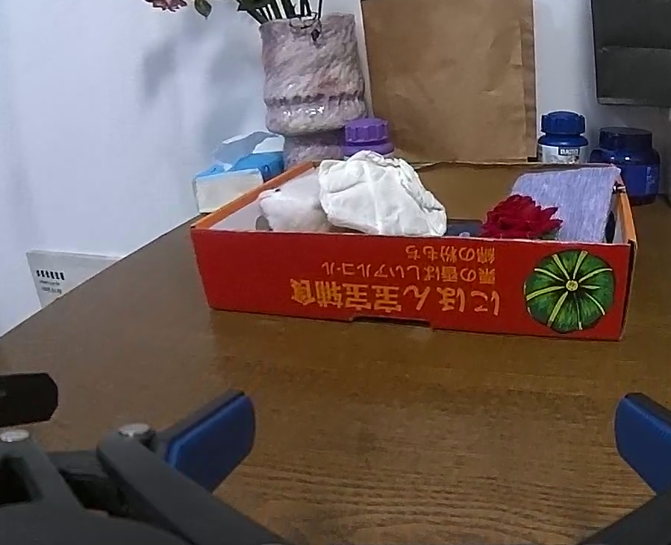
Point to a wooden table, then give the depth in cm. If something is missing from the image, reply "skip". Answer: (x=436, y=370), 33.2 cm
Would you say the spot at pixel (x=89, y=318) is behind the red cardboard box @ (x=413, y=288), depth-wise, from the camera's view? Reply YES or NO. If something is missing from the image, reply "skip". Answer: YES
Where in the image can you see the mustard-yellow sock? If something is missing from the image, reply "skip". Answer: skip
